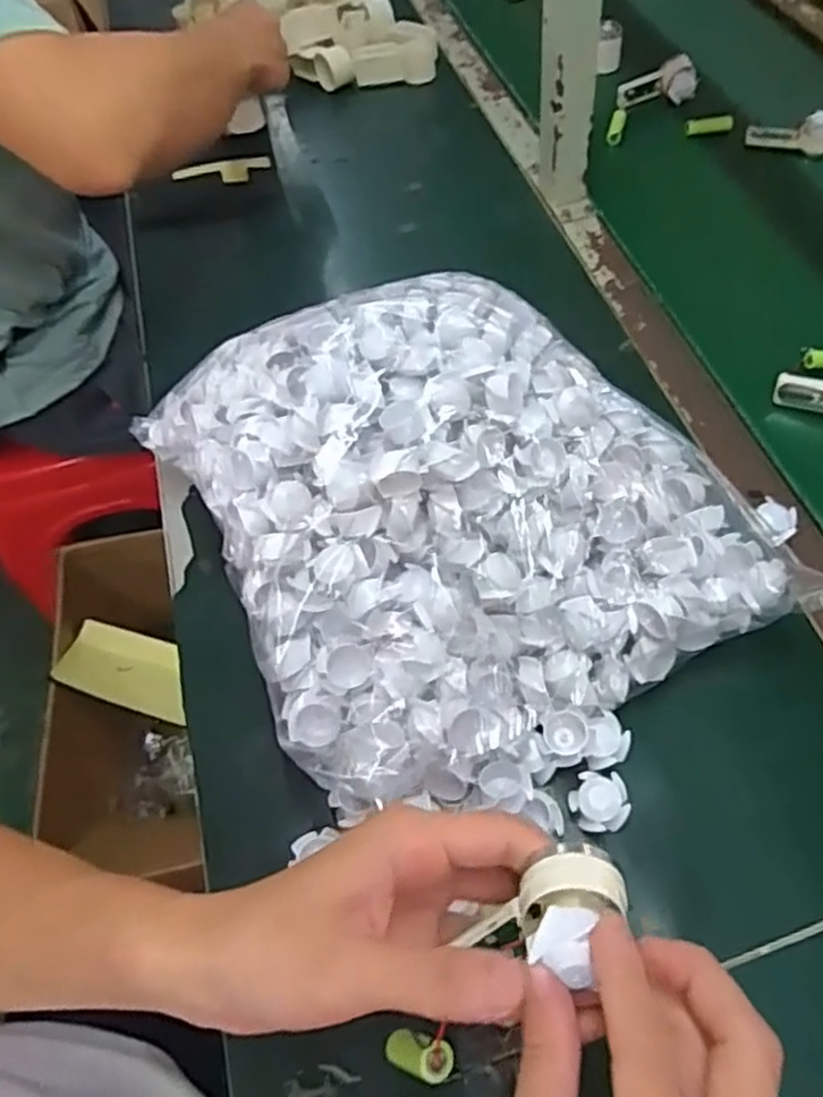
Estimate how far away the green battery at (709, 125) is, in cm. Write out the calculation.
Endpoints: (685, 129), (734, 123)
Real size ~ 5.4 cm
Size in pixels = sqrt((734 - 685)**2 + (129 - 123)**2) = 49 px
Focal length ~ 750 px
Depth = focal length * real size / size in pixels = 750 * 5.4 / 49 = 82.7 cm
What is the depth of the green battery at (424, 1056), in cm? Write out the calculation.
Endpoints: (385, 1045), (455, 1066)
Real size ~ 3.1 cm
Size in pixels = sqrt((455 - 385)**2 + (1066 - 1045)**2) = 73 px
Depth = focal length * real size / size in pixels = 750 * 3.1 / 73 = 31.8 cm
